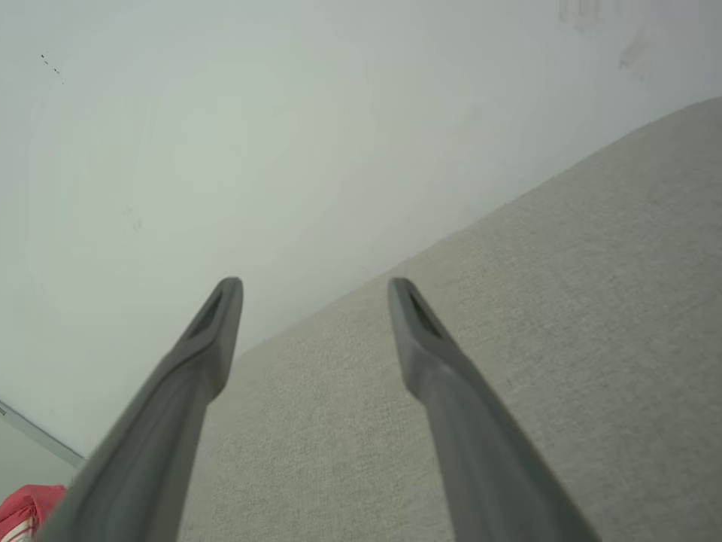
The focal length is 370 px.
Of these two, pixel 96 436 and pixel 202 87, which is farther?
pixel 96 436

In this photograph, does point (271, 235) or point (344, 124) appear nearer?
point (344, 124)

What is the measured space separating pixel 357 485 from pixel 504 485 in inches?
8.93

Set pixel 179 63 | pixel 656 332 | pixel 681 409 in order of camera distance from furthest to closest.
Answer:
pixel 179 63 > pixel 656 332 > pixel 681 409

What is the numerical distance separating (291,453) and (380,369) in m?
0.106

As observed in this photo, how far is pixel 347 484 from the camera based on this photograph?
0.260 meters

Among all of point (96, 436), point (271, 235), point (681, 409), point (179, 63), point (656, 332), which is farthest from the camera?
point (96, 436)

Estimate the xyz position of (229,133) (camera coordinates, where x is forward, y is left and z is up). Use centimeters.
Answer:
(54.3, 20.1, 21.2)

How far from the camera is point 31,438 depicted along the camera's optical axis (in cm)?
85.4

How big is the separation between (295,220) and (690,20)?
59.4cm

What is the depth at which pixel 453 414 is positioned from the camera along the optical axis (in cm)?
7.4

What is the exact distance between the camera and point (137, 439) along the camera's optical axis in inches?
2.31

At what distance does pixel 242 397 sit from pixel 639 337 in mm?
380

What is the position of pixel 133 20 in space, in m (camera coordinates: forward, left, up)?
(0.469, 0.319, 0.355)

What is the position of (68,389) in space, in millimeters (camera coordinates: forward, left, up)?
(810, 715, -293)

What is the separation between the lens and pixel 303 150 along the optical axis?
22.02 inches

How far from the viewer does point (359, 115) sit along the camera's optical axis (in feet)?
1.765

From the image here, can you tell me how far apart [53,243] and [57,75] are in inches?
12.04

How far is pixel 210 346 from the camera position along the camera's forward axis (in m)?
0.080

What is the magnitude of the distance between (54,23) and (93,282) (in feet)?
1.458

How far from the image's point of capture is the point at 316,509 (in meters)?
0.257

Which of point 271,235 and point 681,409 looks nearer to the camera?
point 681,409

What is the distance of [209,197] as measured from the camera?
23.25 inches
